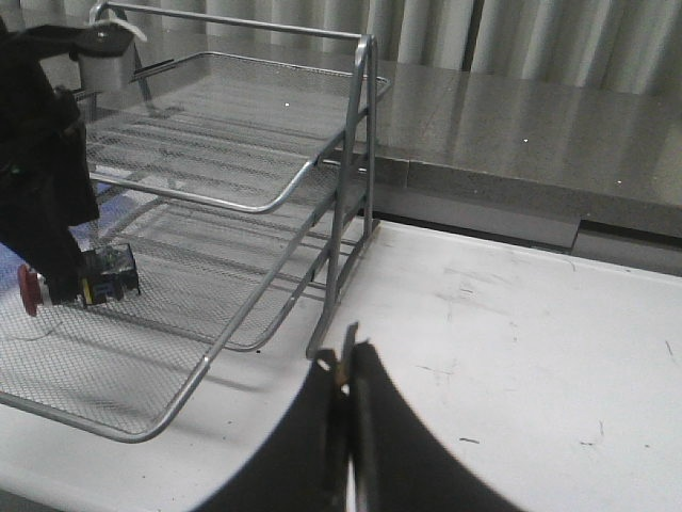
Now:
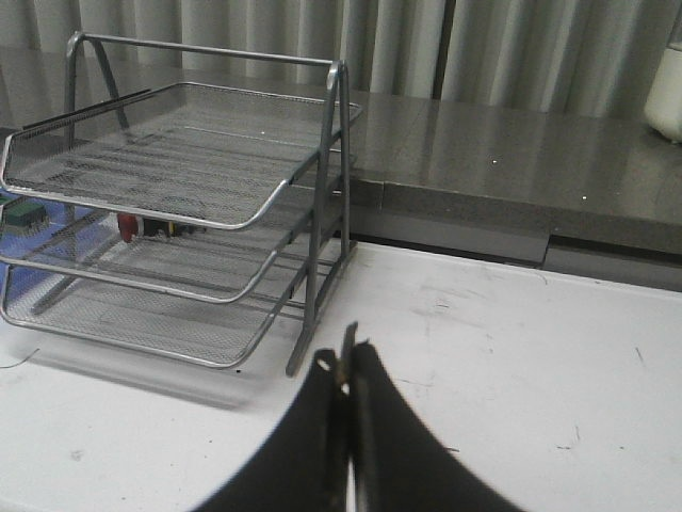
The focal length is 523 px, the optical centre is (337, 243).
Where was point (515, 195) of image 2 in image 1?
[546, 177]
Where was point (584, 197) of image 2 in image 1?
[619, 182]
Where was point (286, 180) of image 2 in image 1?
[310, 162]
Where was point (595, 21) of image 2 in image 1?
out of view
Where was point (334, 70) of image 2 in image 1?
[362, 45]
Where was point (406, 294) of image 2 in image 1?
[429, 277]
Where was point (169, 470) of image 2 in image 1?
[188, 450]
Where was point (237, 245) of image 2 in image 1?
[258, 221]
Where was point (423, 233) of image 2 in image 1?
[448, 213]
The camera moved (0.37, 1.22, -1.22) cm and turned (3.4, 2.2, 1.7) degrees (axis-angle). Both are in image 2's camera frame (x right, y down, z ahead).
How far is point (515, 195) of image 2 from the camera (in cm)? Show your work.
Same point in image 1: (546, 177)
Lens distortion: small
With the camera's turn undone = (546, 177) rotated by (-3.4, -2.2, -1.7) degrees = (520, 203)
Shift in y = 203 - 195 = 8 px, too small to triangulate
Depth ≈ 69.1 cm
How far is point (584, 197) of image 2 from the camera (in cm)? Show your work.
Same point in image 1: (619, 182)
Lens distortion: small
With the camera's turn undone = (619, 182) rotated by (-3.4, -2.2, -1.7) degrees = (591, 206)
Shift in y = 206 - 197 = 9 px, too small to triangulate
Depth ≈ 70.1 cm
